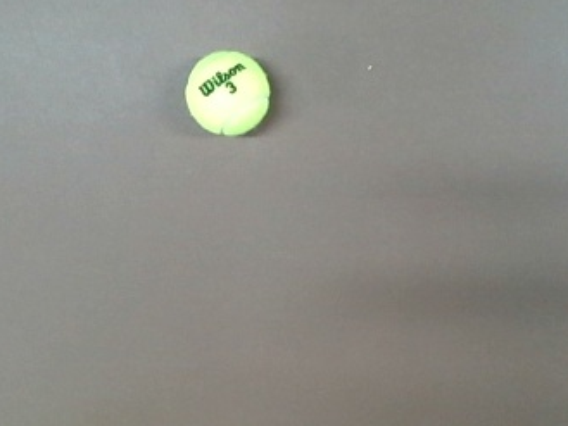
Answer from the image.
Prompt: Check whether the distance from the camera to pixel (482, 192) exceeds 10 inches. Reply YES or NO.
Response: YES

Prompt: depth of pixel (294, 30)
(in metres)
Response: About 0.583 metres

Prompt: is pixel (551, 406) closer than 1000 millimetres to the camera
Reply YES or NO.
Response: YES

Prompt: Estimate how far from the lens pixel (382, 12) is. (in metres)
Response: About 0.579 metres

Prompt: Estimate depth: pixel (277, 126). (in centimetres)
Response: About 59.6 centimetres

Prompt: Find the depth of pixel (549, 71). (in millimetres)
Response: About 583 millimetres

